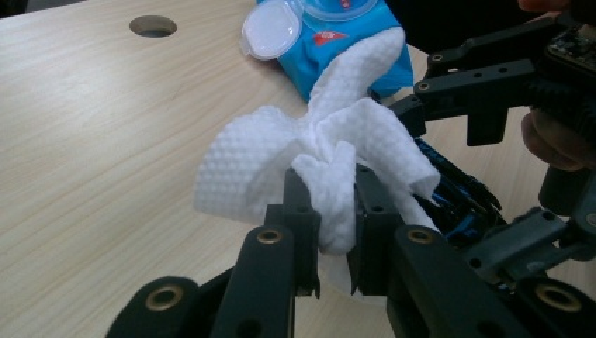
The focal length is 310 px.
1. Can you tell how far the crumpled white wipe at x=331, y=154 is from the camera?
Options: 10.5 cm | 7.3 cm
10.5 cm
2. How far into the scene is the point at x=273, y=233, counting from the camera?
Options: 14.5 cm | 7.3 cm | 28.9 cm
7.3 cm
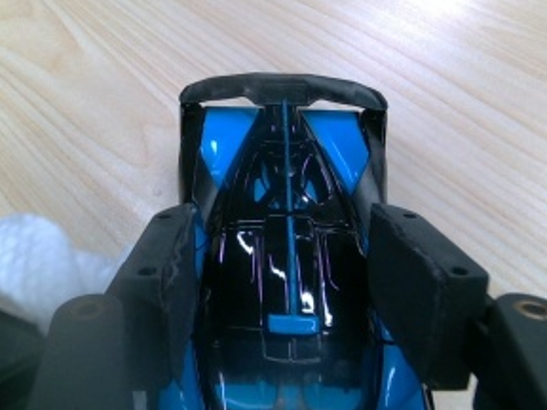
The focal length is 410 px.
3. Can you tell how far the toy car at x=291, y=270 is from the camera?
Options: 33.2 cm | 8.8 cm | 17.1 cm | 4.5 cm
8.8 cm
4. How far into the scene is the point at x=194, y=23, counting from the camera?
Options: 31.1 cm | 21.7 cm
21.7 cm
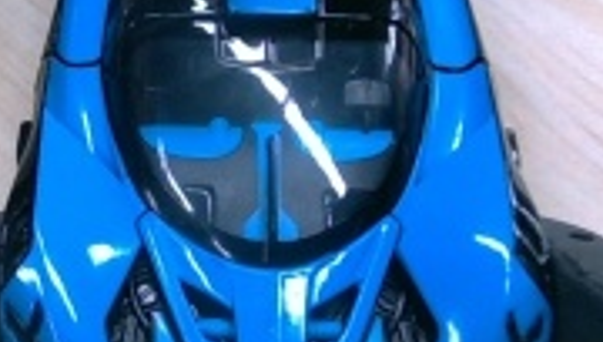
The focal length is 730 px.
5. Can you tell how far the car at x=273, y=233 is from the camera?
Options: 2.3 cm | 4.5 cm | 1.1 cm | 8.8 cm
8.8 cm
6. How far into the scene is the point at x=18, y=105, counting from the camera?
Options: 6.0 cm | 2.9 cm | 12.4 cm
12.4 cm
